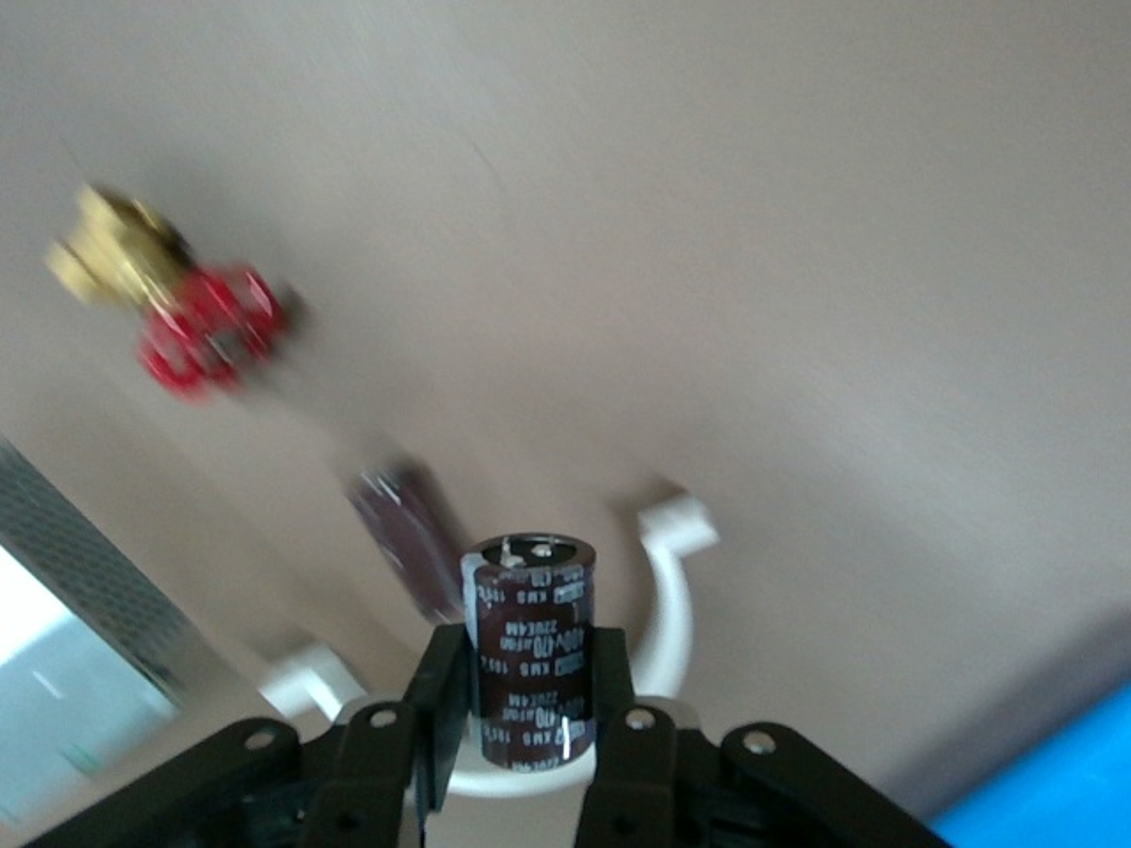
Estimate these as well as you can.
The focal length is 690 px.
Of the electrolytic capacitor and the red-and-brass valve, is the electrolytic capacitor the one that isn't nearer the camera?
No

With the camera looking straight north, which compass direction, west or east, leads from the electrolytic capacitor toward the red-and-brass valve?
West

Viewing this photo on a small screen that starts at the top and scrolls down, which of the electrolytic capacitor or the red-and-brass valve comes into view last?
The electrolytic capacitor

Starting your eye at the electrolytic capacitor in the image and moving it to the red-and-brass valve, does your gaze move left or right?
Left

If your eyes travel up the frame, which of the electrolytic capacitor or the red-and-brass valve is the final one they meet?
The red-and-brass valve

